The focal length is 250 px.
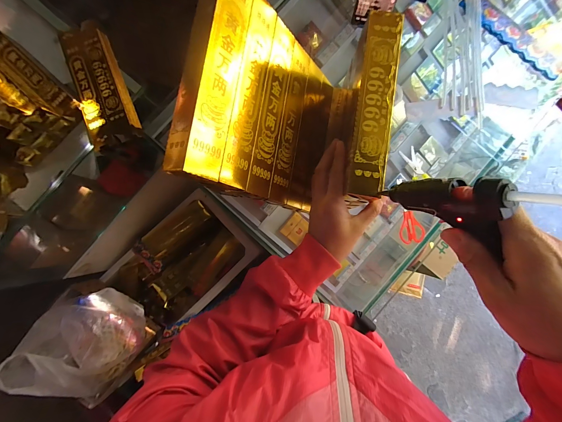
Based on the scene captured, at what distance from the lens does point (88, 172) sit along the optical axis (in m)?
0.57

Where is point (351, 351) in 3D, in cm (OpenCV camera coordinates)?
(7.5, 14.9, 26.3)

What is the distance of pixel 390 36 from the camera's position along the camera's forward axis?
30.4 centimetres

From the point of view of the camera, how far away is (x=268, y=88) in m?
0.32

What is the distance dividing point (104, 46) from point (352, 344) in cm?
70.3

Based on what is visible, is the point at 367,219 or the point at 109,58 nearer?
the point at 367,219

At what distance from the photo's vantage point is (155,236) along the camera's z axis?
2.984ft

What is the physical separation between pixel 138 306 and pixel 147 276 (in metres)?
0.17

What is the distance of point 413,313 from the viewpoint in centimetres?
126.0

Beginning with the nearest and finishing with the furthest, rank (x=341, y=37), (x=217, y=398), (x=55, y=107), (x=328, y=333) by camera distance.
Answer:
(x=217, y=398) → (x=328, y=333) → (x=55, y=107) → (x=341, y=37)

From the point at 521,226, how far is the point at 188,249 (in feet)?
3.23

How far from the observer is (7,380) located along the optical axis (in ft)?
2.19

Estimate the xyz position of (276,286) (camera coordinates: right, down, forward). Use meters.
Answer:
(-0.005, 0.093, 0.304)

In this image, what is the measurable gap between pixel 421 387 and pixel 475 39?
4.881ft

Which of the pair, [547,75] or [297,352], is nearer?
[297,352]

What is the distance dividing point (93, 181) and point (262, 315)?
0.62 m

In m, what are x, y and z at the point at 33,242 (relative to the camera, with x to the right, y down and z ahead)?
(-0.755, 0.096, 0.753)

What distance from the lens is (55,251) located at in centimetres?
79.8

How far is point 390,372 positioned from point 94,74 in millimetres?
708

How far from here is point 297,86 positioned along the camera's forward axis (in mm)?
365

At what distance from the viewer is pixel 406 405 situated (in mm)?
208

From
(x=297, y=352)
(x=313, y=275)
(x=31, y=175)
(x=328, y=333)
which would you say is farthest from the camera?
(x=31, y=175)

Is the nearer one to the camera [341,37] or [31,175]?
[341,37]
